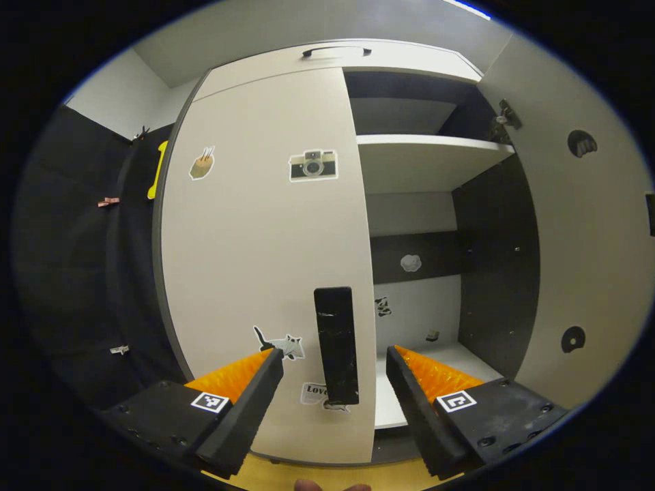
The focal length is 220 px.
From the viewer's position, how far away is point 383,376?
1.268ft

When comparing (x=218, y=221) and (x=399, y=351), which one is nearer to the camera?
(x=399, y=351)

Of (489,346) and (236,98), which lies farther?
(489,346)

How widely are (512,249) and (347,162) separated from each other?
0.975 ft

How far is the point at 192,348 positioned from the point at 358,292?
235mm

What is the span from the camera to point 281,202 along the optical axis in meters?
0.213

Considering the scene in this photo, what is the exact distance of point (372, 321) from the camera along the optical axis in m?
0.195

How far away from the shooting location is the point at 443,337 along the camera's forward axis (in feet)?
1.578

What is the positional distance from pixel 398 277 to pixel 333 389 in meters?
0.380

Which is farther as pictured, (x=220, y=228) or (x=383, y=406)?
(x=383, y=406)

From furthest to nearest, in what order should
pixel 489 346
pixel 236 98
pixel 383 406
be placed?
pixel 489 346, pixel 383 406, pixel 236 98

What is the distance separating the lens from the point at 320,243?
0.207 m

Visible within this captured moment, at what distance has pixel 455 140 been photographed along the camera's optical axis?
0.228m

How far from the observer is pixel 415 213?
1.615ft

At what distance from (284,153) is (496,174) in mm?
337

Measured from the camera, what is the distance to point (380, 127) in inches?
18.02

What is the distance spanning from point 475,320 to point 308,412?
407 millimetres

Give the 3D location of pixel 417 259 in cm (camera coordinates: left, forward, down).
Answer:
(-21.6, 49.3, 3.8)

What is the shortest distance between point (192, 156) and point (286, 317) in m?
0.261

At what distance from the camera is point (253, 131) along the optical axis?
0.737ft

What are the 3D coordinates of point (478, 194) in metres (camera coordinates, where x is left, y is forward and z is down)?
(-0.299, 0.348, -0.116)

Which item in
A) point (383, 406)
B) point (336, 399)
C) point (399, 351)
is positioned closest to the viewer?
point (399, 351)

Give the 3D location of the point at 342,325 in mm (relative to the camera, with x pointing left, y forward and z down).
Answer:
(-12, 164, 73)
